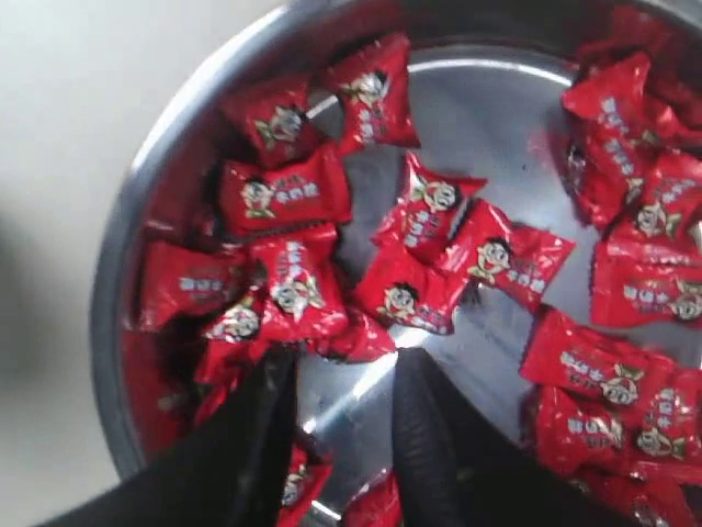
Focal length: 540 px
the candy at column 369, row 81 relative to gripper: Right: 0.3 inches; up: 2.3 inches; forward: 3.0 inches
